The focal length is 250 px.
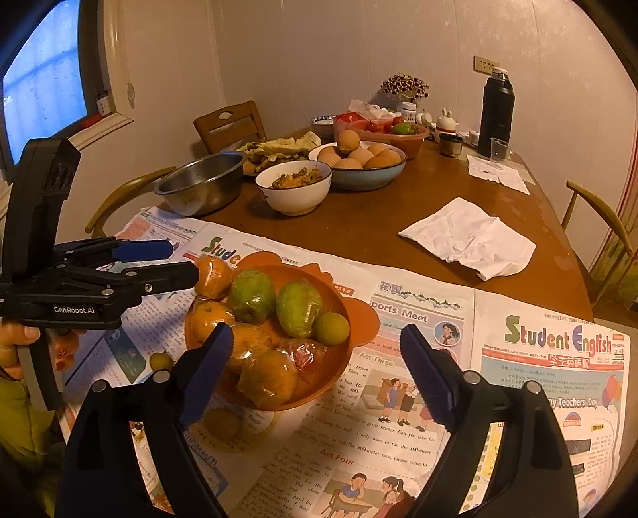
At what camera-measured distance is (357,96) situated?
2.996ft

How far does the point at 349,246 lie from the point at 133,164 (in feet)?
3.563

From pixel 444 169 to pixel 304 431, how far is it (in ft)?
1.813

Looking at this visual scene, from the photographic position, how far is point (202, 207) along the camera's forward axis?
375 mm

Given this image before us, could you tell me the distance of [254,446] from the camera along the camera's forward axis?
0.138 metres

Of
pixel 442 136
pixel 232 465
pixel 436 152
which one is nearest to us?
pixel 232 465

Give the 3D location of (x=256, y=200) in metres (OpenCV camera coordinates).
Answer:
(-0.106, -0.112, 0.418)

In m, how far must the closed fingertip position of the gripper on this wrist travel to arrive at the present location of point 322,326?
0.047

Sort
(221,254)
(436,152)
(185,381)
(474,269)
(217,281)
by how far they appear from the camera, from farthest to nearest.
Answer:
(436,152) > (221,254) > (474,269) > (217,281) > (185,381)

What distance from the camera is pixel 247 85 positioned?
1.036 metres

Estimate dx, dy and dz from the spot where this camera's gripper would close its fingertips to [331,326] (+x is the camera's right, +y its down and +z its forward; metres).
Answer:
(0.010, 0.010, 0.043)

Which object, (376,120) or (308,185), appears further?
(376,120)

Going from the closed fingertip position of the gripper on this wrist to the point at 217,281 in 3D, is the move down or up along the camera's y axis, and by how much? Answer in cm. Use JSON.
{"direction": "up", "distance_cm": 2.0}

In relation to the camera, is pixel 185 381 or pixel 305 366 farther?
pixel 305 366

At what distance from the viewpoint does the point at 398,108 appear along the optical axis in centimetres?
86.4

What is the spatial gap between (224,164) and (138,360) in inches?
16.10

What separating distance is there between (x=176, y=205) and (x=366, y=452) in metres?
0.424

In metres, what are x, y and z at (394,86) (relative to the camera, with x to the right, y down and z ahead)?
(0.296, -0.663, 0.708)

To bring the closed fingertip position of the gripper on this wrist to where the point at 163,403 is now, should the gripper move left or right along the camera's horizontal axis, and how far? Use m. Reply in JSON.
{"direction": "left", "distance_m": 0.047}

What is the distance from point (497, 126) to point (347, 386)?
75.6 centimetres

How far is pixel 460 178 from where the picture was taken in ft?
1.426

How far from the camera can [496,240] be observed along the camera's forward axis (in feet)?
0.895

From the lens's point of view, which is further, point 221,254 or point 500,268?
point 221,254

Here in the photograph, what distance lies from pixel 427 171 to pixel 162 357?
549 mm

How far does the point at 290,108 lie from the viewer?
107.1 cm

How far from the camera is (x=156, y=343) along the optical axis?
8.19 inches

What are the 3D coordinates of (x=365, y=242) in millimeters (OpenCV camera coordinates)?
(62, -26, 302)
